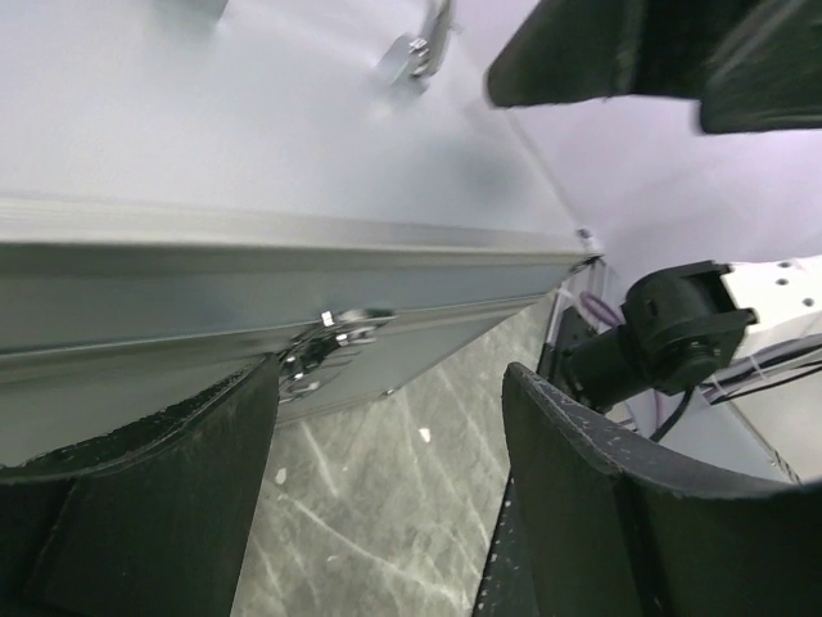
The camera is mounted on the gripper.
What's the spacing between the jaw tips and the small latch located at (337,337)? 19 mm.
